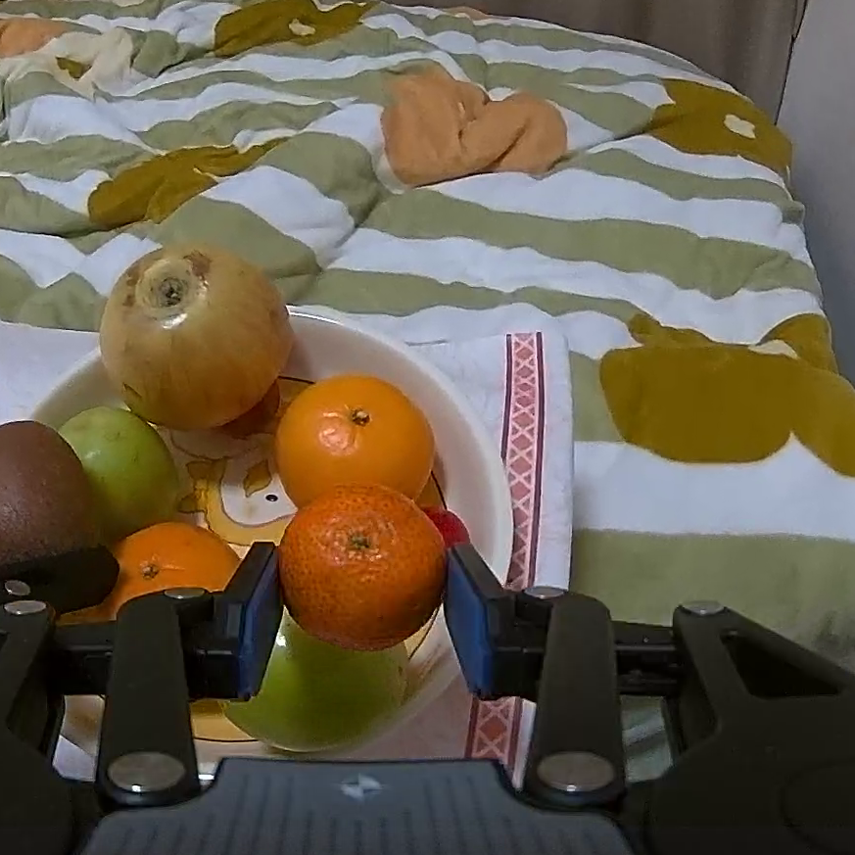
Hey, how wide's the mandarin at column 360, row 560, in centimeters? My estimate is 3.0 centimeters.
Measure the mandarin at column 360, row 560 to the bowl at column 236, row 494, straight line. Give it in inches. It's about 6.7 inches.
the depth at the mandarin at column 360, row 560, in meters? About 0.126 meters from the camera.
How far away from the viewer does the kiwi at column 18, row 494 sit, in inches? 8.5 inches, roughly.
